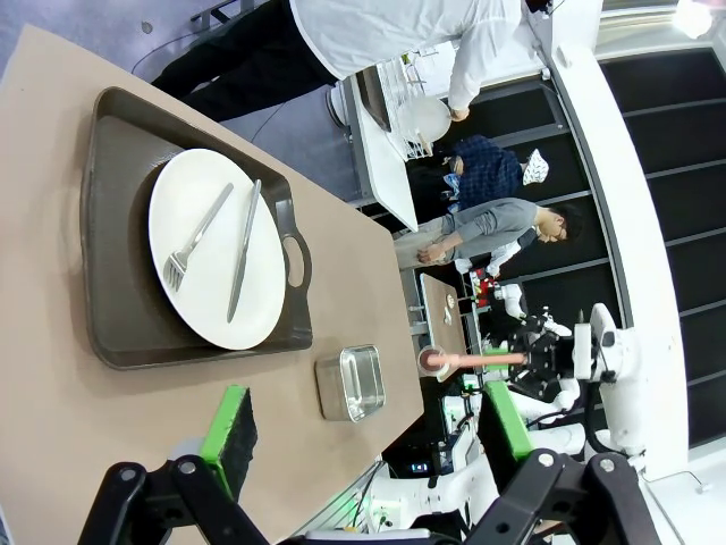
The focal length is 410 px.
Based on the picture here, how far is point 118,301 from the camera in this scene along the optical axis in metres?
0.345

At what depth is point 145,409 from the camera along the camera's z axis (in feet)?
1.146

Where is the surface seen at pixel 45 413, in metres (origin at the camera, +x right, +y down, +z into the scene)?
(-0.254, 0.108, 0.249)

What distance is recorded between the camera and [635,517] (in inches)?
2.69

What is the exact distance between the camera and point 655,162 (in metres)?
3.678

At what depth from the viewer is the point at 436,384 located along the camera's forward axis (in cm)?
203.1

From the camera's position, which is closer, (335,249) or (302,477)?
(302,477)

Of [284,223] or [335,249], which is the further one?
[335,249]

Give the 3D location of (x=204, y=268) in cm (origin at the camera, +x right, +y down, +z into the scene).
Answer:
(-18.7, -1.2, 46.5)

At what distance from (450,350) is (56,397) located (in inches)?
91.98

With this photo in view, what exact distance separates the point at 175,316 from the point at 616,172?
475.7 cm

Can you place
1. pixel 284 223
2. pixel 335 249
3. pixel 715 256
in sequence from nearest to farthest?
pixel 284 223 < pixel 335 249 < pixel 715 256

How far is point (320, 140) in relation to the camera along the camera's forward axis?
9.546ft

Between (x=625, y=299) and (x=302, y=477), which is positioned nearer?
(x=302, y=477)

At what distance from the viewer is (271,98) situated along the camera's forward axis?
1.071 meters

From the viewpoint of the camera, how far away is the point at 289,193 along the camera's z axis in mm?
667

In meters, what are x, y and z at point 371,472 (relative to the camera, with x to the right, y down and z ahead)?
(0.026, 0.559, 1.102)

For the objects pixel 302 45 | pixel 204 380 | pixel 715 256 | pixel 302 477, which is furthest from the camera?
pixel 715 256

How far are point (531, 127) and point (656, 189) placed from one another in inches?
67.03

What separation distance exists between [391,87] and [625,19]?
4185 mm

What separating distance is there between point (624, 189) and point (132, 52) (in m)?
4.575

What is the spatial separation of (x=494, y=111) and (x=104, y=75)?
5191 mm

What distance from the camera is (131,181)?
0.385 metres
